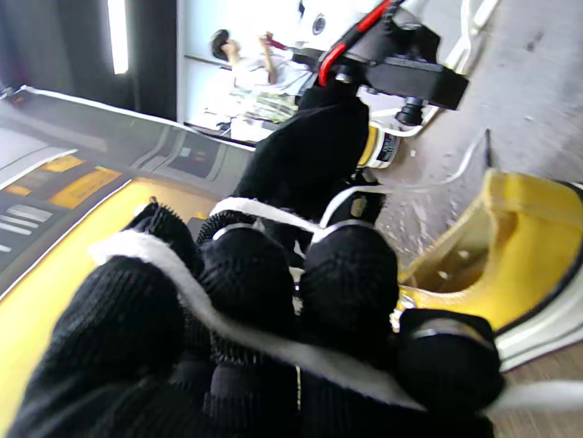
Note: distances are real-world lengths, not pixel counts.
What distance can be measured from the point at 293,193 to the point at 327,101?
0.066 m

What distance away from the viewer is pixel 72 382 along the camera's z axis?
0.068 metres

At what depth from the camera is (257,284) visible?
92 mm

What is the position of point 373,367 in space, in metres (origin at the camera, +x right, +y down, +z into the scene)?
(0.022, 0.040, 0.089)

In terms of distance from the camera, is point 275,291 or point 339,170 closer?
point 275,291

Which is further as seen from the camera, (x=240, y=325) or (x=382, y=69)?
(x=382, y=69)

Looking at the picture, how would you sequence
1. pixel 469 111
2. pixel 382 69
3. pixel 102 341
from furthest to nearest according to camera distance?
pixel 469 111 > pixel 382 69 > pixel 102 341

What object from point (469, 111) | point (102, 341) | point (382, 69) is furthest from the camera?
point (469, 111)

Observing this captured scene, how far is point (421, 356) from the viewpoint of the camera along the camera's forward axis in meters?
0.083

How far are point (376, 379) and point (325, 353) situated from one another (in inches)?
0.56

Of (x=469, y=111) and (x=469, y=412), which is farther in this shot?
(x=469, y=111)

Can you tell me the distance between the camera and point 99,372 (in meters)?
0.072

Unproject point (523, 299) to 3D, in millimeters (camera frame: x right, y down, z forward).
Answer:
(91, 32, 135)

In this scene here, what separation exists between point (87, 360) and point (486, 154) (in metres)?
0.288

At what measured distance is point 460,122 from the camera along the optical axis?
320 millimetres

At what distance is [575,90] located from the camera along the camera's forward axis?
0.196 m

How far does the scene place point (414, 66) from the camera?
194 mm

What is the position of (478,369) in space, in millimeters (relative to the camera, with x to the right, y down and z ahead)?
(43, 35, 78)

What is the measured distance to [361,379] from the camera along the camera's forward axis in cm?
8.6

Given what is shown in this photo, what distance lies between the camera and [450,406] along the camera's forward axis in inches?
3.10

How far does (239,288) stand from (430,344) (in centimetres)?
5.1

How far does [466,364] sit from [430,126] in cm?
35.3

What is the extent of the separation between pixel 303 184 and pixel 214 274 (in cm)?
13.6
